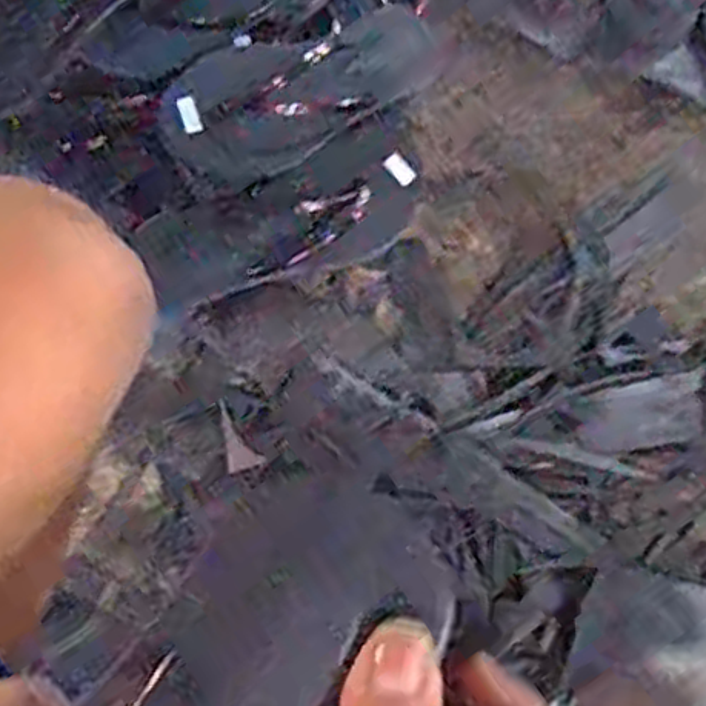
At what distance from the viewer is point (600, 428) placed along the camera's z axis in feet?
2.30

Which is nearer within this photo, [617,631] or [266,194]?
[617,631]

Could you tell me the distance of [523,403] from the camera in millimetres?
707

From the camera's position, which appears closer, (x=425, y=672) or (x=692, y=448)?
(x=425, y=672)

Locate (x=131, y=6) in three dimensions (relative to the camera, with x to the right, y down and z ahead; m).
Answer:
(-0.154, -0.240, 0.701)

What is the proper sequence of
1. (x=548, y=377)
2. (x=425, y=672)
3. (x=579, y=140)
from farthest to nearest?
(x=579, y=140) → (x=548, y=377) → (x=425, y=672)

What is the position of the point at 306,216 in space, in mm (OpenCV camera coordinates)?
(-35, -102, 755)

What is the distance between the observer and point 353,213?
2.506 ft

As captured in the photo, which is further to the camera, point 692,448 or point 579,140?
point 579,140

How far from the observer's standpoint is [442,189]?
0.79 metres

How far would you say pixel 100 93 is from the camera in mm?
710

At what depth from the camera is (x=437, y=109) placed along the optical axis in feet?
2.63

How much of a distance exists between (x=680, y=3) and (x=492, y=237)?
0.27 m

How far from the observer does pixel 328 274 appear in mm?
755

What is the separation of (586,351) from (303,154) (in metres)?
0.25

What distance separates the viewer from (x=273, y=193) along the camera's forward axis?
747 mm

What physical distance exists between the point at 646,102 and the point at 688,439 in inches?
11.22

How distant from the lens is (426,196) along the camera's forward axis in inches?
30.92

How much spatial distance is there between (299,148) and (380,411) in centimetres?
21.0

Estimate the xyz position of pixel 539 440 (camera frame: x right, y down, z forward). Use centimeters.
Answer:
(12.8, 6.0, 69.8)

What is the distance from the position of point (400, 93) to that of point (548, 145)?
0.407 feet

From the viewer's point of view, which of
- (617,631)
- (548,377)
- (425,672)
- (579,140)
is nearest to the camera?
(425,672)

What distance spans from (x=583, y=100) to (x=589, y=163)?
5.8cm
